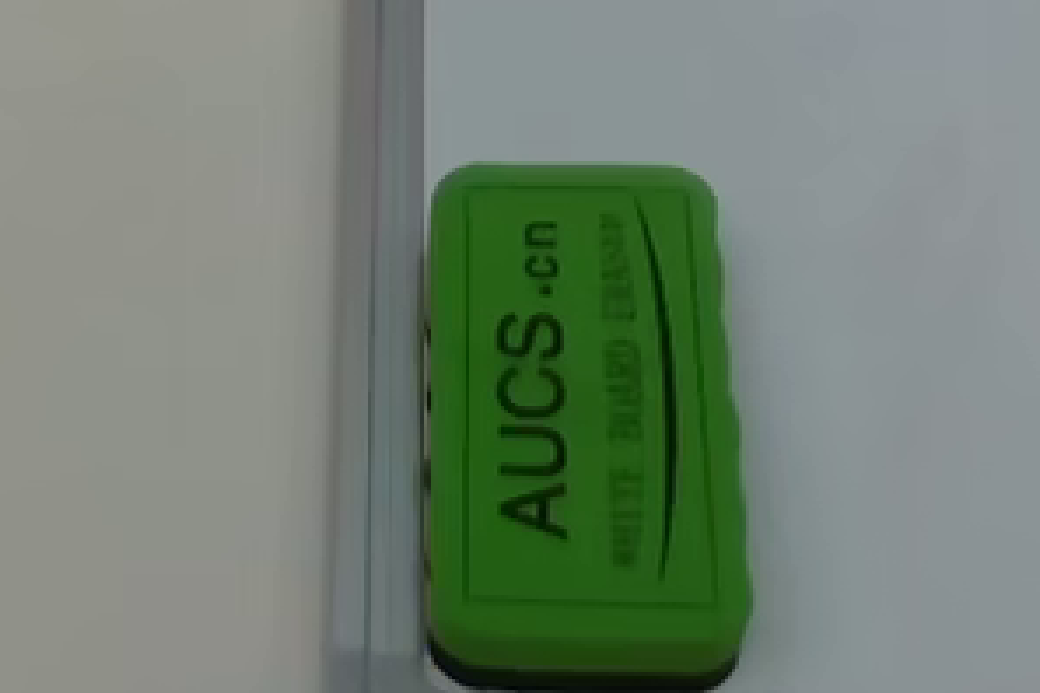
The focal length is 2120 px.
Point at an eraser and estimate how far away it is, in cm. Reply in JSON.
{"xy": [586, 425], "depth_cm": 39.7}
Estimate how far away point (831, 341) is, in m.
0.437
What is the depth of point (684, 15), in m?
0.485
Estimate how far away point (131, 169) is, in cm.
46.2
